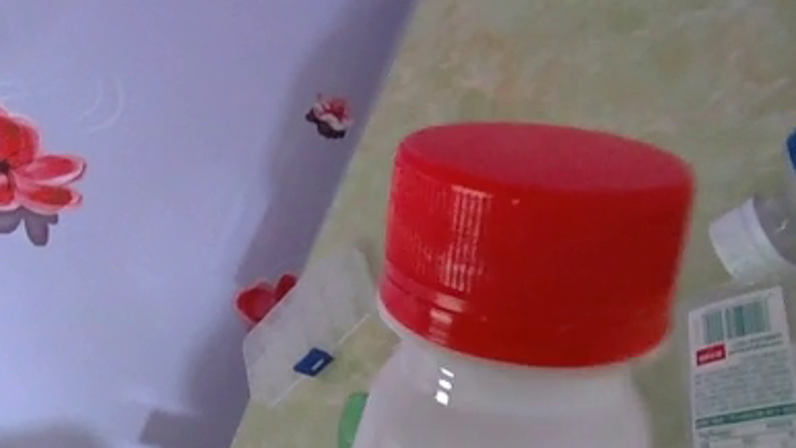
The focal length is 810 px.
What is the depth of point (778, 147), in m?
0.37
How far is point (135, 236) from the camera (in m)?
0.64
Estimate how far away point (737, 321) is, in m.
0.30
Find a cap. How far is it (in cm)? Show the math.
Pixel: (741, 242)
Edge pixels: (721, 259), (766, 235)
Apparent size = sqrt((766 - 721)**2 + (259 - 235)**2) = 51 px
Physical size ~ 1.9 cm
Distance from the camera = focal length * physical size / apparent size = 810 * 1.9 / 51 = 30.2 cm
